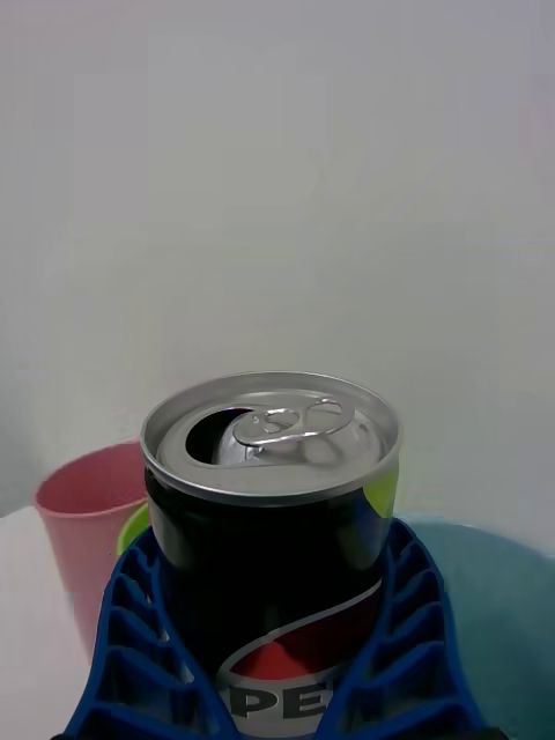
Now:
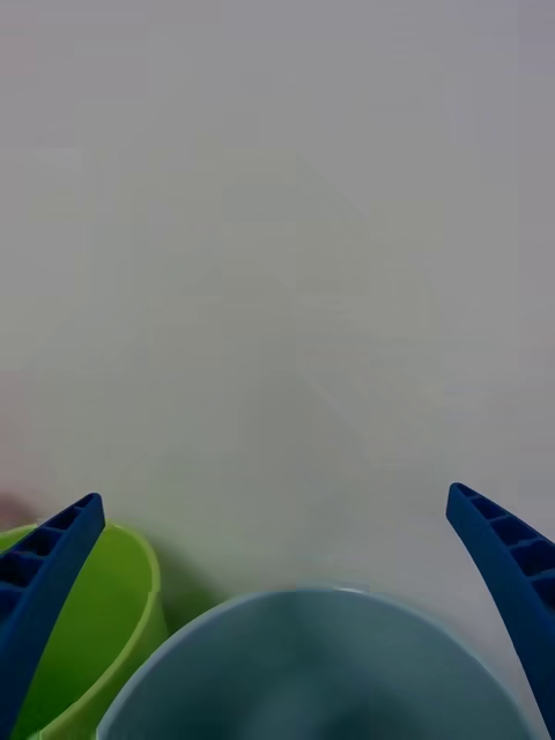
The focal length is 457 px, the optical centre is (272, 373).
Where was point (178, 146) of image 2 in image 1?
[364, 209]
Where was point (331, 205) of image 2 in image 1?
[473, 249]
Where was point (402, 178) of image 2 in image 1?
[527, 232]
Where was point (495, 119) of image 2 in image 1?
out of view
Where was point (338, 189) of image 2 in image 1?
[479, 238]
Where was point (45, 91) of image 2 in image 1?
[271, 173]
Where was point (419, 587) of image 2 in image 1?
[531, 534]
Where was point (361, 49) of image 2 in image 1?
[500, 148]
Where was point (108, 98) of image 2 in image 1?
[316, 178]
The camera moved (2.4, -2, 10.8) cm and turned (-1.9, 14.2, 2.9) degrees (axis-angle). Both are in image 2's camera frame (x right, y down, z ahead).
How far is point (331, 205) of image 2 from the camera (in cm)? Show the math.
In image 1: (473, 249)
Lens distortion: small
Corrected for the turn = (473, 249) rotated by (1.9, -14.2, -2.9) degrees = (344, 235)
Shift in y = 235 − 205 = 30 px
Pixels from centre = 235 − 373 = -138 px
Depth = (focal length × move down − pixels from centre × move ahead) / shift = (457 × (-2) − (-138) × 10.8) / 30 = (-914 − (-1490.4)) / 30 = 576.4 / 30 = 19.2 cm
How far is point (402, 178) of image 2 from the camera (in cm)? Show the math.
In image 1: (527, 232)
Lens distortion: small
Corrected for the turn = (527, 232) rotated by (1.9, -14.2, -2.9) degrees = (389, 221)
Shift in y = 221 − 178 = 43 px
Pixels from centre = 221 − 373 = -152 px
Depth = (focal length × move down − pixels from centre × move ahead) / shift = (457 × (-2) − (-152) × 10.8) / 43 = (-914 − (-1641.6)) / 43 = 727.6 / 43 = 16.9 cm
